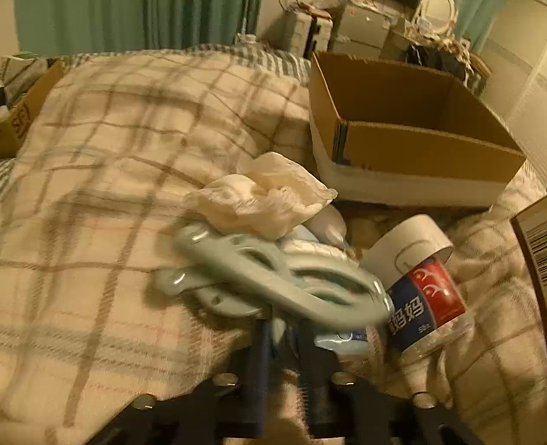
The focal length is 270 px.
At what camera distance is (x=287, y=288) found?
114mm

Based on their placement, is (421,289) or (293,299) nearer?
(293,299)

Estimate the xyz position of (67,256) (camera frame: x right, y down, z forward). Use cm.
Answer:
(-11.8, 1.4, 11.9)

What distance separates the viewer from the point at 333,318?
0.378 feet

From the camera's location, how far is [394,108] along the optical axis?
1.111 feet

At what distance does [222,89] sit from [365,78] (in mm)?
187

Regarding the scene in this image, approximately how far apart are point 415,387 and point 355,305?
3.68 inches

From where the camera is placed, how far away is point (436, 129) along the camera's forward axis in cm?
35.5

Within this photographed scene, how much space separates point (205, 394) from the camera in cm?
6.5

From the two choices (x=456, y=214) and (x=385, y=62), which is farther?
(x=385, y=62)

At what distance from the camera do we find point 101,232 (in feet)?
0.43

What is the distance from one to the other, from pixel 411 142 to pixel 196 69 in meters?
0.30

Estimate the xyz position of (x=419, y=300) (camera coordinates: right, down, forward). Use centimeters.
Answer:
(9.4, 4.7, 14.8)

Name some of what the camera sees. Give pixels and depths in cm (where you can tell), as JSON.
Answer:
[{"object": "white packet", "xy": [343, 341], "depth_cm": 12.4}, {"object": "pale blue-green plastic hangers", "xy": [283, 285]}, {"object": "crumpled white cloth", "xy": [261, 202], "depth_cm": 12.9}, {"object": "plaid blanket", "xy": [96, 158], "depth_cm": 17.0}]

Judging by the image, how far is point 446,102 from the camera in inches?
12.44

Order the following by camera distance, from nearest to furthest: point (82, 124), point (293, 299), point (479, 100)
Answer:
point (293, 299), point (82, 124), point (479, 100)

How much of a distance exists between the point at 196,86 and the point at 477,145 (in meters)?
0.30

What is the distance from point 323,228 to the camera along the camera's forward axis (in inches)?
8.54
